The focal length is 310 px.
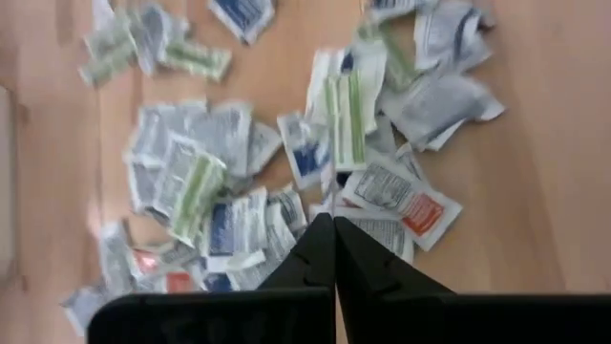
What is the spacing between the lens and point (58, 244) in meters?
0.228

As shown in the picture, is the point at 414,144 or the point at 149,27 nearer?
the point at 414,144

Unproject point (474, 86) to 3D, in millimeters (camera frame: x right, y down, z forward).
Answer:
(88, -47, 162)

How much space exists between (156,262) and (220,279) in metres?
0.053

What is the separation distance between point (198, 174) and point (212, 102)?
53 mm

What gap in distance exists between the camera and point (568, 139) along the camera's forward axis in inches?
6.05

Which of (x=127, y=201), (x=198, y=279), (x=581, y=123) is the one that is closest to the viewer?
(x=581, y=123)

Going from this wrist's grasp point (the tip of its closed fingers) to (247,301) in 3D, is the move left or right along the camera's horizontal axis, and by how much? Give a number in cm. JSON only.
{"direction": "left", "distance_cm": 1.7}

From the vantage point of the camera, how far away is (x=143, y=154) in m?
0.210

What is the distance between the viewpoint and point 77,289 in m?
0.220

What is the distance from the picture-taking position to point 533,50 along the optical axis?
161 mm

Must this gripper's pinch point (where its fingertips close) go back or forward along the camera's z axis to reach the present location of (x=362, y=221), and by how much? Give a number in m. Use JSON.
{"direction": "forward", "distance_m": 0.049}

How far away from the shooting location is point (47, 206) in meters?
0.234

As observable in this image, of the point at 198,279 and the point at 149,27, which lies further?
the point at 149,27

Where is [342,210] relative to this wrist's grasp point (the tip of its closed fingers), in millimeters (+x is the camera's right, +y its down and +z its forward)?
(8, -1, 50)

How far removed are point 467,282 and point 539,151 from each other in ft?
0.251

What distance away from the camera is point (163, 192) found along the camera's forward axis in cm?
19.9

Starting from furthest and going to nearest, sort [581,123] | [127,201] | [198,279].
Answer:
[127,201], [198,279], [581,123]

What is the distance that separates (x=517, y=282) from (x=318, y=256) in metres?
0.135

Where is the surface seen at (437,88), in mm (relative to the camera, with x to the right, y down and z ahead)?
(70, -47, 165)

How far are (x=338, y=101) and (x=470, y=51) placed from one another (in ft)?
0.242

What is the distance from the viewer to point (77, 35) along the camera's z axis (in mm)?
240

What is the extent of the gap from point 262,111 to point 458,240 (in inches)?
5.35

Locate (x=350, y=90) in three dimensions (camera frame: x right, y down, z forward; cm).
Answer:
(2.3, -4.6, 16.6)

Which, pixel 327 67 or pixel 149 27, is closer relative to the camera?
pixel 327 67

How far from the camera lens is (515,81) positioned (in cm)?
16.1

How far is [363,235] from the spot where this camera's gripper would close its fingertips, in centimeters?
2.2
